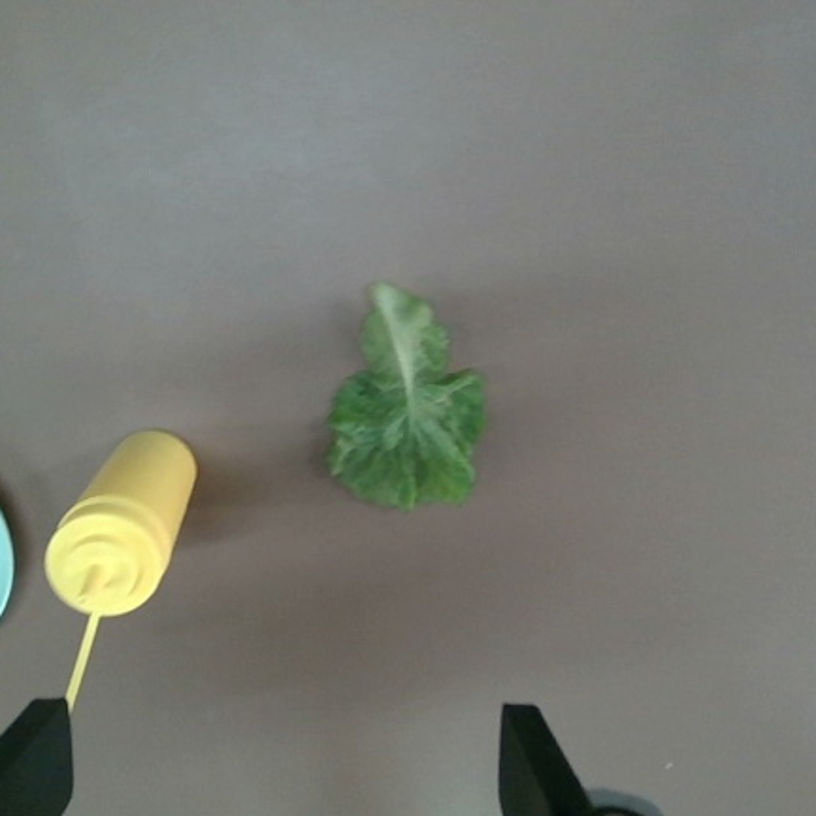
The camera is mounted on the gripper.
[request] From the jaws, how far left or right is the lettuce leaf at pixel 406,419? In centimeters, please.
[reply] Approximately 6.1 centimetres right.
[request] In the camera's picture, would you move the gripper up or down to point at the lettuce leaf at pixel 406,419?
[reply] It has to go up to point at the lettuce leaf at pixel 406,419.
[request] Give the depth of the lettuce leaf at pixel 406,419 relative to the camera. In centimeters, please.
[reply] Roughly 52.8 centimetres from the viewpoint.
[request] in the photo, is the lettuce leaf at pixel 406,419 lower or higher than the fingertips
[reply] In the photo, the lettuce leaf at pixel 406,419 appears higher than the fingertips.
